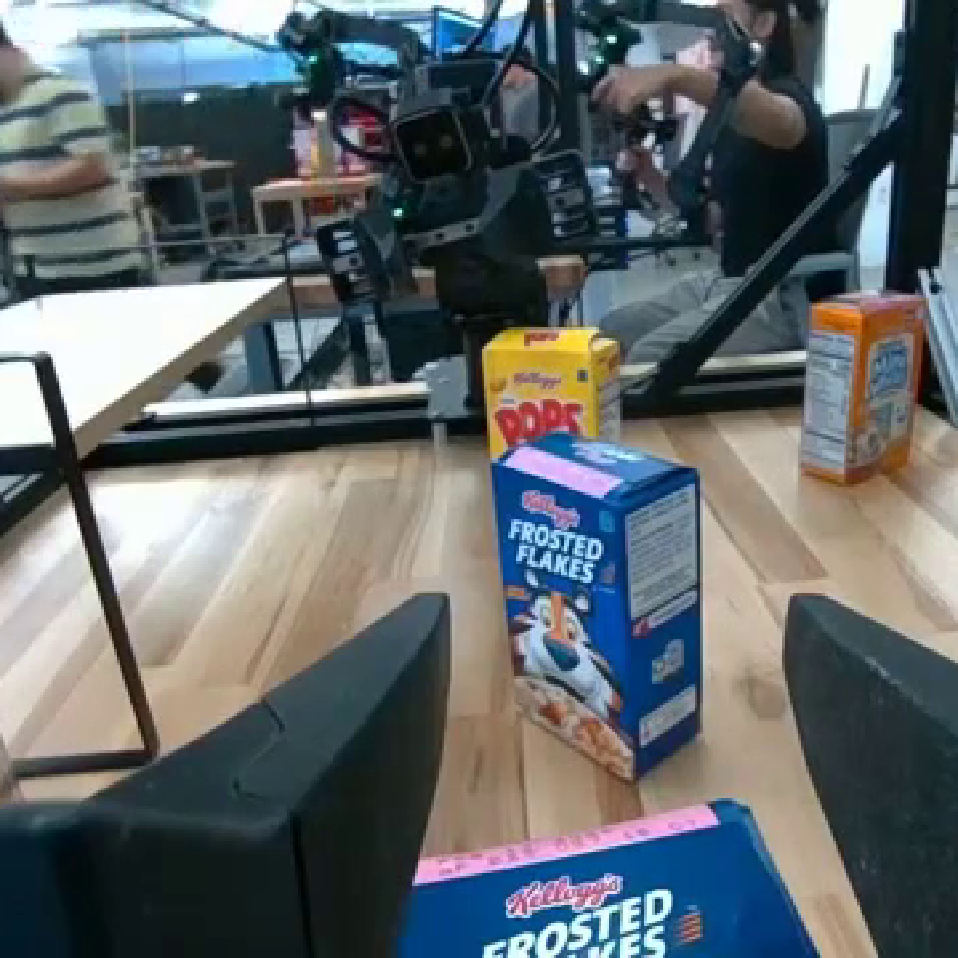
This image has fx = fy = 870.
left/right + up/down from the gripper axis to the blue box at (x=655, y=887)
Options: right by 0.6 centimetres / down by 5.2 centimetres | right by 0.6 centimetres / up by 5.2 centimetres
right by 0.6 centimetres / down by 5.2 centimetres
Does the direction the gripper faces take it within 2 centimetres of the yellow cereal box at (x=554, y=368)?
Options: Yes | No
No
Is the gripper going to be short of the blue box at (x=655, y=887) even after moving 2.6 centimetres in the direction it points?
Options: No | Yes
No
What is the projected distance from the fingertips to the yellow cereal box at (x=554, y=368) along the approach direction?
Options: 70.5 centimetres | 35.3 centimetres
35.3 centimetres
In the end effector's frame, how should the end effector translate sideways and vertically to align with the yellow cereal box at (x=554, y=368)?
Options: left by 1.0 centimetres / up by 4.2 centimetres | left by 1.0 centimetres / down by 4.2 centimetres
left by 1.0 centimetres / down by 4.2 centimetres
